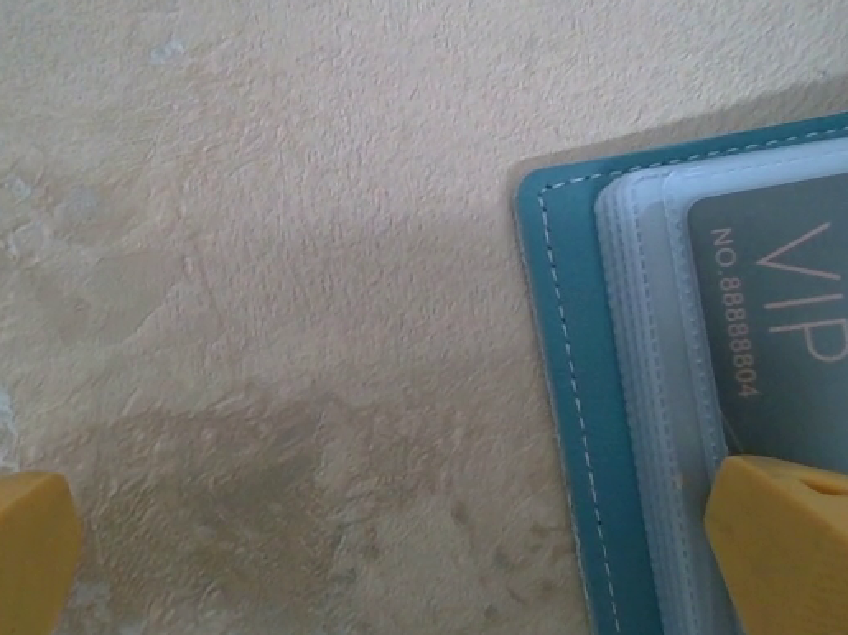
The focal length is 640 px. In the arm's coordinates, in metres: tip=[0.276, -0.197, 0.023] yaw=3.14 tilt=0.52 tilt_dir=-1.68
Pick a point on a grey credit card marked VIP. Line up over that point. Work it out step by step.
Grey credit card marked VIP: at (802, 262)
Going straight down, the gripper lands at: (382, 475)
Gap right in the image ≈ 0.061 m
Gap up in the image ≈ 0.033 m
Image right, in the arm's axes = (cos(yaw), sin(yaw)) = (cos(3.14), sin(3.14)) = (-1.000, 0.002)
Image up, in the arm's axes = (-sin(yaw), cos(yaw)) = (-0.002, -1.000)
Move = gap right × image right + gap up × image up = 0.061 × (-1.000, 0.002) + 0.033 × (-0.002, -1.000) = (-0.061, -0.033) m
New position = tip + move = (0.276, -0.197) + (-0.061, -0.033) = (0.215, -0.230) m
Length of the move = √((-0.061)² + (-0.033)²) = 0.069 m
Already lined up (within 0.02 m)? 0.069 ≥ 0.02, so no
